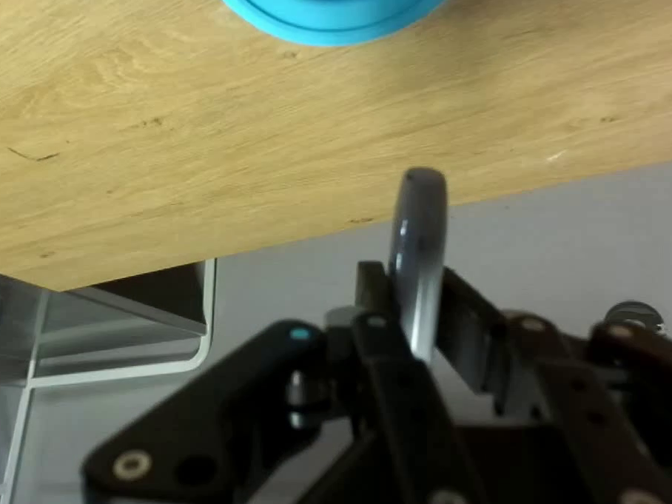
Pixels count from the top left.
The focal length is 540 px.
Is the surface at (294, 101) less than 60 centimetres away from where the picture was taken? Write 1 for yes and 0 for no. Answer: 1
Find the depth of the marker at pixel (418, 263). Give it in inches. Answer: 5.6 inches
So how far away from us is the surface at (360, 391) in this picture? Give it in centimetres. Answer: 11.3 centimetres
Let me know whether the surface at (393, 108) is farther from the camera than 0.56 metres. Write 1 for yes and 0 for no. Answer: 0
